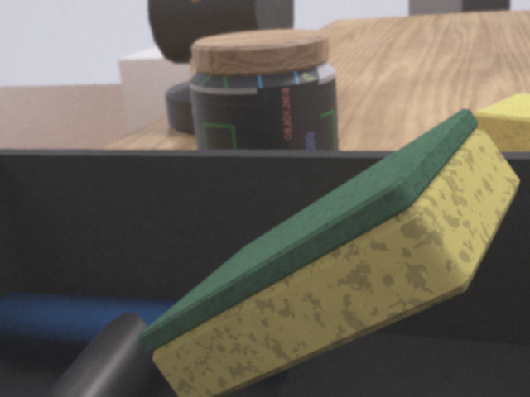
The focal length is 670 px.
**Question:** What's the distance from my viewpoint to the point at x=529, y=295 (centimeters)?
**Answer:** The camera is 23.9 centimetres from the point at x=529, y=295.

**Question:** Would you say the point at x=152, y=333 is behind the point at x=370, y=373, depth-wise, from the camera's view?
**Answer:** no

**Question:** So how far away from us is the sponge near x=342, y=265 in this picture (centimeters)?
**Answer:** 14.2 centimetres or so.

**Question:** Compared with the point at x=372, y=295, is the point at x=431, y=117 closer to the camera?
**Answer:** no

